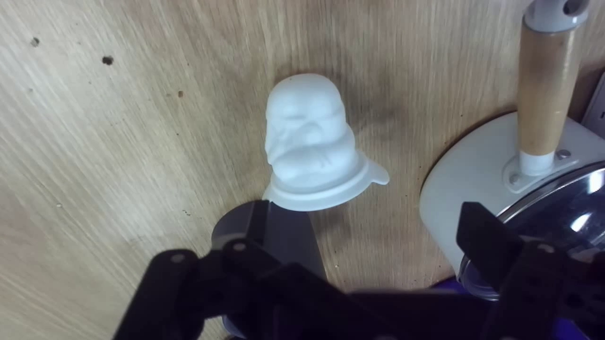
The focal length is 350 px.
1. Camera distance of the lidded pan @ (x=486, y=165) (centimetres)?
About 27.7 centimetres.
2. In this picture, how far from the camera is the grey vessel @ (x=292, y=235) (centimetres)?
About 27.5 centimetres.
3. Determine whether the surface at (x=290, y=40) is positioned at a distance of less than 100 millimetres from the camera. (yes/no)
No.
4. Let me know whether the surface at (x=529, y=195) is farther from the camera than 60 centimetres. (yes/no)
No.
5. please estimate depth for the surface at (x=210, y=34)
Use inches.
About 8.0 inches.
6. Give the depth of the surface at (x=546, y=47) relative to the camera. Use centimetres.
About 15.3 centimetres.
